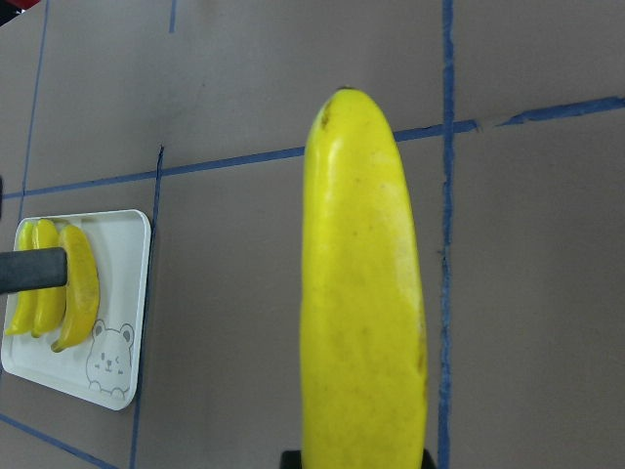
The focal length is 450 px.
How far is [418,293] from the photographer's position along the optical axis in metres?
0.127

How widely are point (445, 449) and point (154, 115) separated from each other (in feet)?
1.820

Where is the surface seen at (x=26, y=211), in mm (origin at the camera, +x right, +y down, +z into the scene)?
(-531, -40, 834)

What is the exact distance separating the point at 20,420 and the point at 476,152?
2.700 ft

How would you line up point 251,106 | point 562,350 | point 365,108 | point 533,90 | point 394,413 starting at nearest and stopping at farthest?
point 394,413 < point 365,108 < point 562,350 < point 533,90 < point 251,106

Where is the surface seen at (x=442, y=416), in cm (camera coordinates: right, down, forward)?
(10.6, 15.1, 37.0)

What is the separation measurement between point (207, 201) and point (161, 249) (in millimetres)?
101

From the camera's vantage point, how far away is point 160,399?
1.851 feet

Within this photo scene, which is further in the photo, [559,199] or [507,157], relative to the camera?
[507,157]

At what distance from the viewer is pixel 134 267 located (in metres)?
0.624

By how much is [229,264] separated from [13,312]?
1.759 ft

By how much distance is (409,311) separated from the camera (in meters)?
0.124

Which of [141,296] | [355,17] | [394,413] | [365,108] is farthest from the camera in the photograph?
[141,296]

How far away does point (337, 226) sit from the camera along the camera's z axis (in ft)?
0.412

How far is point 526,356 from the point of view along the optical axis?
341 mm

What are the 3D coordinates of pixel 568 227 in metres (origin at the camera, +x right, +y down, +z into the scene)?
(0.190, -0.004, 0.337)

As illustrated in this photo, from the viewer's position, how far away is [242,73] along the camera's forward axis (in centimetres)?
55.4

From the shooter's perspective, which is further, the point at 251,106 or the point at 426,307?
the point at 251,106

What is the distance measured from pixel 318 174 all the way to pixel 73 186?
737 mm

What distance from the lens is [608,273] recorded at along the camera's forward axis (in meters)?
0.319

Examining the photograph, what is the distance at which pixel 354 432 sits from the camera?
11.9cm

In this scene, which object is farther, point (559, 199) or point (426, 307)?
point (426, 307)

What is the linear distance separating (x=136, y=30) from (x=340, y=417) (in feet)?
2.432
